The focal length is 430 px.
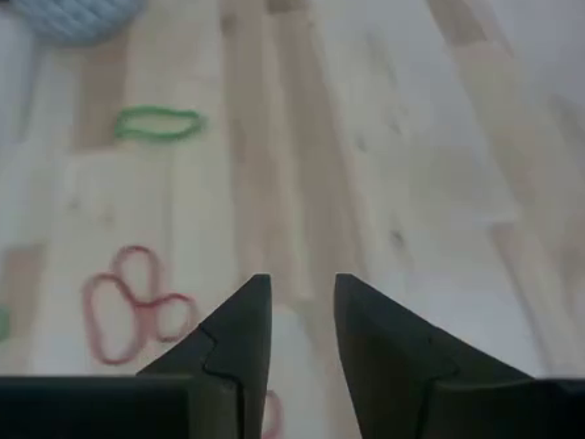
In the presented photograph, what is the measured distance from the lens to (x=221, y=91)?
0.344m

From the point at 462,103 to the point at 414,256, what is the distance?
0.123m

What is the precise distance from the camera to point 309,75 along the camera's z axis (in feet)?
1.112

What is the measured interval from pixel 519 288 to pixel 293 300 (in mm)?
127

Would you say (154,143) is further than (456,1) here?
No

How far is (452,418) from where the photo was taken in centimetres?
5.5

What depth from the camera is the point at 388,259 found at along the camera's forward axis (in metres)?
0.263

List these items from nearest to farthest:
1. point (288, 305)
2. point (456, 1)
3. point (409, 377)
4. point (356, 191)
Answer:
point (409, 377) < point (288, 305) < point (356, 191) < point (456, 1)

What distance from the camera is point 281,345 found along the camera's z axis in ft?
0.812

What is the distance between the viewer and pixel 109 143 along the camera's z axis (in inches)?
13.17

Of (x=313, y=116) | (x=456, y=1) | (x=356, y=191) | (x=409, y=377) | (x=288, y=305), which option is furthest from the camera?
(x=456, y=1)

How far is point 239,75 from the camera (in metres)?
0.349

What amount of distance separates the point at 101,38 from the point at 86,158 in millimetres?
143

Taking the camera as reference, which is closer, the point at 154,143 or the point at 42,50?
the point at 154,143

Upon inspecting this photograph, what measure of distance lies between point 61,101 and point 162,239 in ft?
0.603

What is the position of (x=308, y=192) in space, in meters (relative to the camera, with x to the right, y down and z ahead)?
(0.010, -0.018, 0.291)

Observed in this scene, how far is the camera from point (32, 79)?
1.263 ft

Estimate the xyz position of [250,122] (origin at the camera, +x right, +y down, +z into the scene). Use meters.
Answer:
(-0.033, -0.074, 0.325)

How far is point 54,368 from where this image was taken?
0.257 metres

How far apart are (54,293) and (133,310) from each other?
6.2 cm

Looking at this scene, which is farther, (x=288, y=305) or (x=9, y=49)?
(x=9, y=49)

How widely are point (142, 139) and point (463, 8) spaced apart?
0.278m

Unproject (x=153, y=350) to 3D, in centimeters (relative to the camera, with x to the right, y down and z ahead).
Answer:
(-8.5, 8.0, 25.4)
